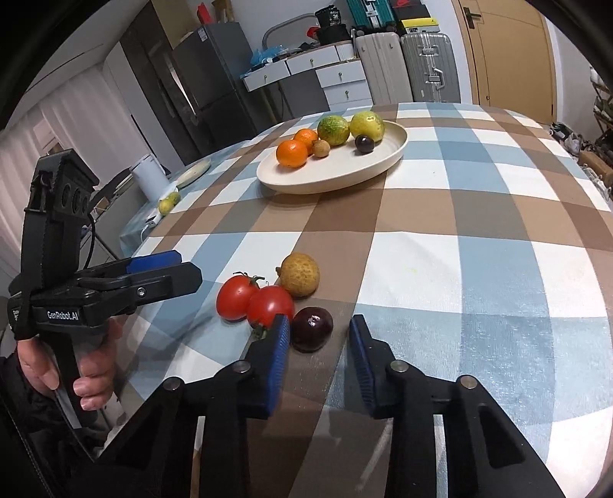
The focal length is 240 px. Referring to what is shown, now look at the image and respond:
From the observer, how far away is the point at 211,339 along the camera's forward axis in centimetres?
15.5

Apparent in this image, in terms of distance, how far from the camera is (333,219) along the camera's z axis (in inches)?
7.90

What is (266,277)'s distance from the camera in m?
0.180

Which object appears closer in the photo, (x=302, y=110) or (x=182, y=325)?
(x=182, y=325)

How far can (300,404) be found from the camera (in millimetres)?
109

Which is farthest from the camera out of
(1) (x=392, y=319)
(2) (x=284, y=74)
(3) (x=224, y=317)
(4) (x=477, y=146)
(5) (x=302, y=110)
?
(5) (x=302, y=110)

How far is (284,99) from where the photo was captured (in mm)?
1814

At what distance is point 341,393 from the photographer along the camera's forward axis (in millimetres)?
107

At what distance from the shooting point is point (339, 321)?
136 millimetres

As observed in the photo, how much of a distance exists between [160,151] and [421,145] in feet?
10.822

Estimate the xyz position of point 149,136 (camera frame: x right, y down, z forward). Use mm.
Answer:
(-2181, -1670, 2136)

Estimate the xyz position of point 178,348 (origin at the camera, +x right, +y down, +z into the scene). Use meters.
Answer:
(-0.113, 0.068, 0.159)

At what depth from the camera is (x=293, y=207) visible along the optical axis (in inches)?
9.25

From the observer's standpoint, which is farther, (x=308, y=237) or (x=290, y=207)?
(x=290, y=207)

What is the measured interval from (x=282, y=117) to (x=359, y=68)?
970 mm

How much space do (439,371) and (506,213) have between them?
0.141 meters

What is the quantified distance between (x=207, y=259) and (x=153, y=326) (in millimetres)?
91

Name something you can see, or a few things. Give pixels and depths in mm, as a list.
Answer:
- bench (479,268): 125 mm
- dark fridge (207,84): 1437 mm
- dark fruit (312,329): 118 mm
